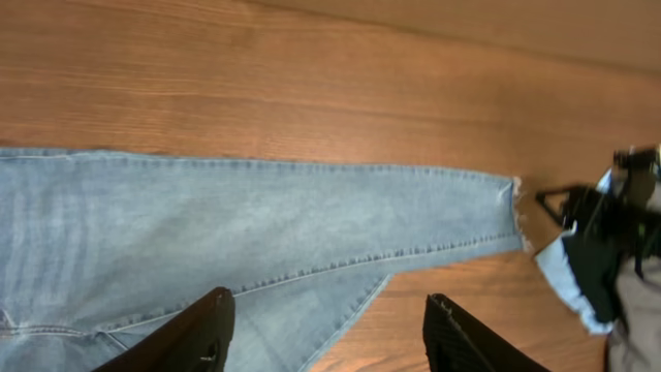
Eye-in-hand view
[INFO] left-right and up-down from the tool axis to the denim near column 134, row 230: left: 0.25m; down: 0.17m
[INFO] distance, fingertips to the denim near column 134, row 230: 0.42m
